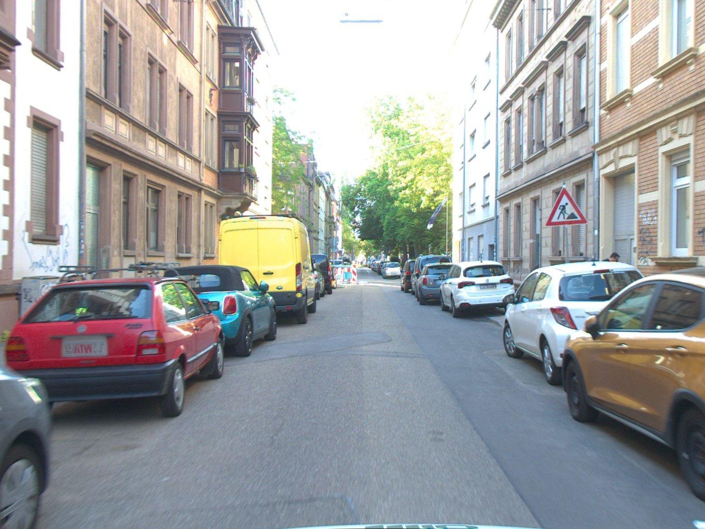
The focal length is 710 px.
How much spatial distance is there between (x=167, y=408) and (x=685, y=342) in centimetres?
469

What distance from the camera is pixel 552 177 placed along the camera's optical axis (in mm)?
22127

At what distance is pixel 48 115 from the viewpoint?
45.9ft

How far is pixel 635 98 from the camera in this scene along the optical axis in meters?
15.5

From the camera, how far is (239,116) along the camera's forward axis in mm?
30023

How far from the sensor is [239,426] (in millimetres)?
6692

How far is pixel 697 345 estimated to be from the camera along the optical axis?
189 inches

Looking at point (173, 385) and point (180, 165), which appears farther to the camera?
point (180, 165)

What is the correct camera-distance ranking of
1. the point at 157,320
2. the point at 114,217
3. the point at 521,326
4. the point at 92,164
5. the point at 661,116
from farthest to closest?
the point at 114,217 → the point at 92,164 → the point at 661,116 → the point at 521,326 → the point at 157,320

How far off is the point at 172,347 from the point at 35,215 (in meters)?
8.25

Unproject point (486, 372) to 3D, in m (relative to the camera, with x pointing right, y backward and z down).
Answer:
(1.90, -10.06, 1.47)

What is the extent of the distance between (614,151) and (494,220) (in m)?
15.8

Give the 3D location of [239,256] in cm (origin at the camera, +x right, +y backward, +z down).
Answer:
(-261, -1666, -18)

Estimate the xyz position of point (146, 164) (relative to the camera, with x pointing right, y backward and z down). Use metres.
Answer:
(-5.66, -19.82, -2.62)

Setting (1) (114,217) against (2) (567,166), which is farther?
(2) (567,166)

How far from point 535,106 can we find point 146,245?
45.3 ft

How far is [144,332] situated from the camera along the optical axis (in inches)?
264

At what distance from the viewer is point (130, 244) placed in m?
19.3

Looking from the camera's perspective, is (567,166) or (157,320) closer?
(157,320)

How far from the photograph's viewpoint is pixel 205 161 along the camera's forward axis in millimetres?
27179

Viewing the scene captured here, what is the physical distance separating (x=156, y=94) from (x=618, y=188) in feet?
43.5

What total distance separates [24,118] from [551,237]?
1562 cm

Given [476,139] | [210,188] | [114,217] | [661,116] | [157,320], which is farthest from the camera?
[476,139]
